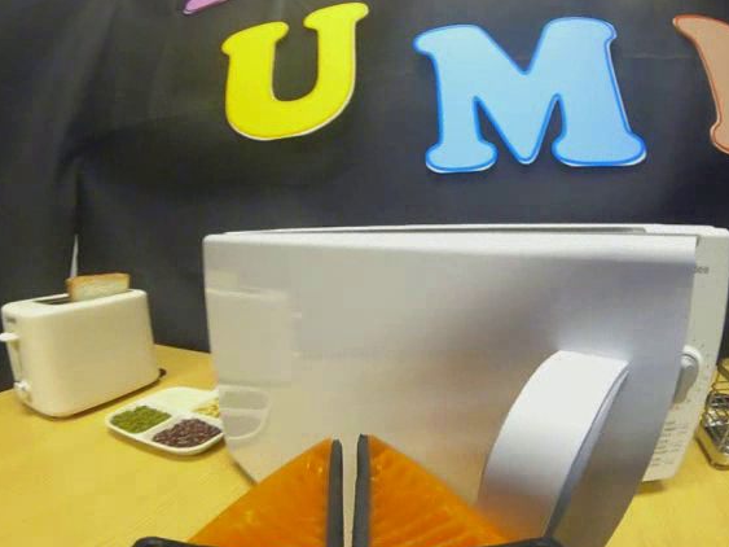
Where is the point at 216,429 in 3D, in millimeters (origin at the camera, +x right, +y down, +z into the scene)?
(-159, 194, 410)

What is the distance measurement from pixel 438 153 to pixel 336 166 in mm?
168

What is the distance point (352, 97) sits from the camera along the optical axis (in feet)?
2.137

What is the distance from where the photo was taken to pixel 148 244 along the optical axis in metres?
0.798

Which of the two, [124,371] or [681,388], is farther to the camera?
[124,371]

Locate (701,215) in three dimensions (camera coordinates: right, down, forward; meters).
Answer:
(0.487, -0.095, 0.464)

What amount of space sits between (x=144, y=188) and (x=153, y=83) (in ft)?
0.947

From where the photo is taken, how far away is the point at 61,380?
1.365ft

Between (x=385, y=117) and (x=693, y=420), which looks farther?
(x=385, y=117)

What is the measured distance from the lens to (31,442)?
13.07 inches

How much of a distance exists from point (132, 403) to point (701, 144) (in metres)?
0.901

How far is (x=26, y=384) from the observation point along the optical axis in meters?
0.399

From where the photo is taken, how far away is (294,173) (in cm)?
69.2

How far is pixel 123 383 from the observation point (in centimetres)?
51.9

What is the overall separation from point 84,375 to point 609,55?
92.3 cm

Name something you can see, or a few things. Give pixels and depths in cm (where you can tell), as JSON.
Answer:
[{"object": "microwave", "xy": [466, 348]}, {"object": "shallow white divided dish", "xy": [168, 419], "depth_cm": 42.9}, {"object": "rounded knob", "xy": [688, 373], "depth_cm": 21.2}, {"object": "table", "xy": [7, 503]}, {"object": "glossy white toaster", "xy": [79, 350], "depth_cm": 44.7}]

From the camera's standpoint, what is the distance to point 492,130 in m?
0.579

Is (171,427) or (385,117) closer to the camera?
(171,427)
